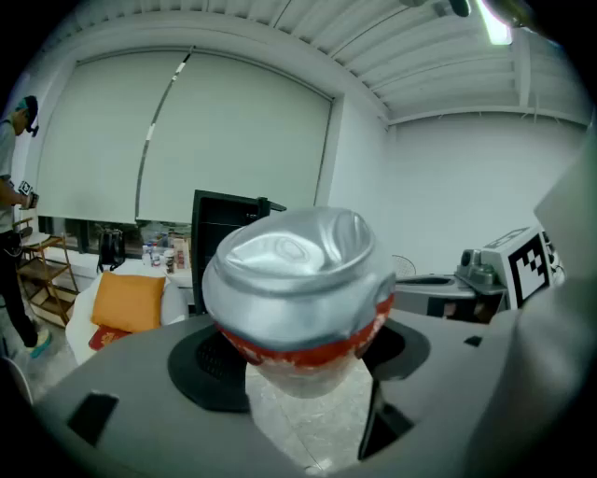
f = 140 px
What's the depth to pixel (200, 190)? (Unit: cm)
59.7
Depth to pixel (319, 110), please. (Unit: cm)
134.6
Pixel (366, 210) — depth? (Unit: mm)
1728
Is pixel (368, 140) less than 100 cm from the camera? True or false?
False.
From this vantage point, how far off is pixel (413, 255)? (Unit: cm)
153.4
